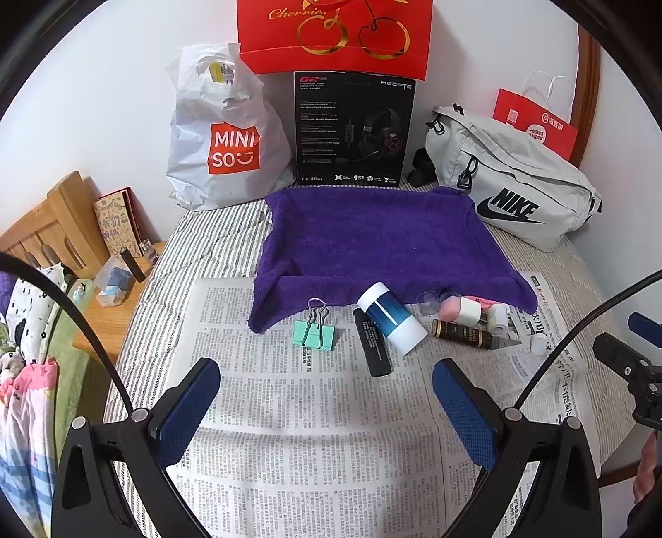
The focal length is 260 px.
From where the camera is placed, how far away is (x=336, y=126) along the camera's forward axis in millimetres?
387

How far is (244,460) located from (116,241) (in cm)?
75.2

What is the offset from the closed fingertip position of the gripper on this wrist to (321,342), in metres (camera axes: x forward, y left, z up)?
(0.124, 0.006, -0.021)

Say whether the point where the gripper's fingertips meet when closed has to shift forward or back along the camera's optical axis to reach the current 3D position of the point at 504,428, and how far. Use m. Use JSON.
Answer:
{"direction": "back", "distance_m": 0.073}

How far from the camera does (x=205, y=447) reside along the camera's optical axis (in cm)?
18.1

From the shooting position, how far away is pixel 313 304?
29.1cm

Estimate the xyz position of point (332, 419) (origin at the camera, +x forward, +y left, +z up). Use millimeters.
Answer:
(210, -5, -120)

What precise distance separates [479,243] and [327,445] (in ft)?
1.197

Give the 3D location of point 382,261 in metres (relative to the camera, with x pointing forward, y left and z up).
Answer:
(0.338, -0.076, 0.036)

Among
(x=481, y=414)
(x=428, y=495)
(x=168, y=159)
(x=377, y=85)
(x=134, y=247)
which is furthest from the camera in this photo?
(x=134, y=247)

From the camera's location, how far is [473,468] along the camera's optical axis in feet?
0.544

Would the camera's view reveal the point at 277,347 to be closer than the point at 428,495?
No

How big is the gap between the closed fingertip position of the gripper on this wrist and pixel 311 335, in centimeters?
13.0

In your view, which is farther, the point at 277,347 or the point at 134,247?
the point at 134,247

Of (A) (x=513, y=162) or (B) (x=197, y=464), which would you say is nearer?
(B) (x=197, y=464)

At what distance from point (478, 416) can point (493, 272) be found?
1.069ft

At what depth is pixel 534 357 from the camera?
0.781ft

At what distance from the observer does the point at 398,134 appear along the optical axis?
0.397 m

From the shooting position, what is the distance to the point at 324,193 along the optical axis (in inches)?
15.89

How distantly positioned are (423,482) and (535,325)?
0.266 meters

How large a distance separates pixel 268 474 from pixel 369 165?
1.654ft

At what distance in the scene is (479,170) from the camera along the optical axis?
35.6 cm

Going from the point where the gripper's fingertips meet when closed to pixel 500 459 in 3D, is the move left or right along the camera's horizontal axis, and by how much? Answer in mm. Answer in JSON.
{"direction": "right", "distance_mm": 47}

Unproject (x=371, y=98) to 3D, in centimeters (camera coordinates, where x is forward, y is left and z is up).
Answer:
(34.3, -7.6, 32.5)

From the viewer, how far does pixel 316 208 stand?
1.331ft

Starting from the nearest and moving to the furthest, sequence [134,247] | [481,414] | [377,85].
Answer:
1. [481,414]
2. [377,85]
3. [134,247]

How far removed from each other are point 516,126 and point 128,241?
40.85 inches
